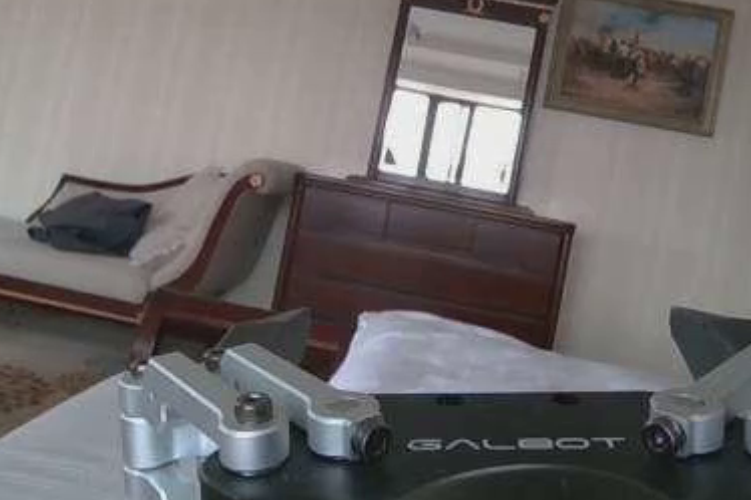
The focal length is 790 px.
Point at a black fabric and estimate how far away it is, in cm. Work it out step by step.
Location: (91, 223)
Edges: (36, 217), (143, 228)
Span in pixels = sqrt((143 - 36)^2 + (228 - 217)^2) = 108 px
Actual span ≈ 43.2 cm
Depth = focal length * actual span / span in pixels = 790 * 43.2 / 108 = 316.0 cm
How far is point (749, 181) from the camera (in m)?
3.68
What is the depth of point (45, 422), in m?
1.25
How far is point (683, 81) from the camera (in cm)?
371.1
